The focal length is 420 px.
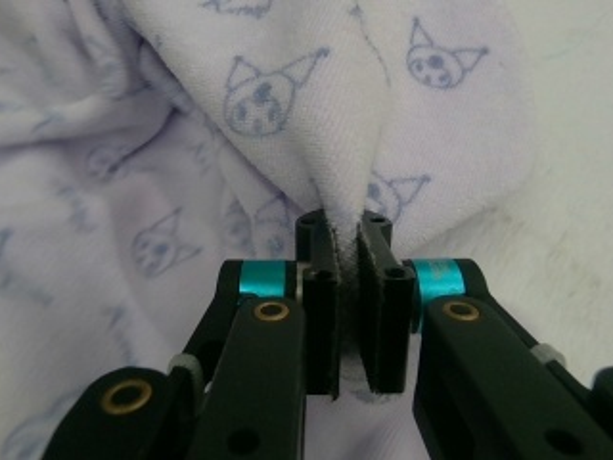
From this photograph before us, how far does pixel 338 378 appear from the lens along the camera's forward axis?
0.086 meters

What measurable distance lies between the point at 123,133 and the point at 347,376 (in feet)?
0.437

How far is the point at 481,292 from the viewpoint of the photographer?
0.271 feet

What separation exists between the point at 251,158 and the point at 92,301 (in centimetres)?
6.6

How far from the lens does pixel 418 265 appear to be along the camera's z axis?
88 millimetres

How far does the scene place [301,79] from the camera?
124mm

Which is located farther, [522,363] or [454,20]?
[454,20]

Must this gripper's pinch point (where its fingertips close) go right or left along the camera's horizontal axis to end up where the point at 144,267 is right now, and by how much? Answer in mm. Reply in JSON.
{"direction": "left", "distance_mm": 61}

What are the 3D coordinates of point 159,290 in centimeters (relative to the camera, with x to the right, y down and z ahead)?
(-4.7, 1.9, 13.2)

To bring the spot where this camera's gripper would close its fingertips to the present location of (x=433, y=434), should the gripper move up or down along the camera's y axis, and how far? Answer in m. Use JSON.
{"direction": "down", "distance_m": 0.029}

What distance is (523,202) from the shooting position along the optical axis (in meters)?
0.164

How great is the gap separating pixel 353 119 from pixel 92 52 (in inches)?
4.50

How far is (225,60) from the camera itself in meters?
0.145

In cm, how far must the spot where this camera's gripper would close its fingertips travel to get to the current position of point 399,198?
3.3

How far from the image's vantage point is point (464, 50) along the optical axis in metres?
0.157

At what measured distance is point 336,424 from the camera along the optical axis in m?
0.119

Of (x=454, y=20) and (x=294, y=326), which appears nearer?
(x=294, y=326)

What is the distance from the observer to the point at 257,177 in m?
0.143

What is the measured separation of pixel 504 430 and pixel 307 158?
0.289ft

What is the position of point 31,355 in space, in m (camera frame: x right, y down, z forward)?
(-0.071, 0.032, 0.105)

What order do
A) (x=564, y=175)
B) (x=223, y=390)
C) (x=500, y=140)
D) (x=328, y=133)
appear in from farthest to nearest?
1. (x=564, y=175)
2. (x=500, y=140)
3. (x=328, y=133)
4. (x=223, y=390)

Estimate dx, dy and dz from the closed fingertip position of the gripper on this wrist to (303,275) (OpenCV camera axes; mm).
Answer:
(-7, 2, -31)

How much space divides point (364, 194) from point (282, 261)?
0.131ft

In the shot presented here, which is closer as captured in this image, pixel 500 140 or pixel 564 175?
pixel 500 140

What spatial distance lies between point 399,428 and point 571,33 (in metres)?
0.225

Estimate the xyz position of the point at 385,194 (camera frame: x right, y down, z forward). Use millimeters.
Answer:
(25, -11, 130)

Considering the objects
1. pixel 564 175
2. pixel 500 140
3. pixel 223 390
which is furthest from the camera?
pixel 564 175
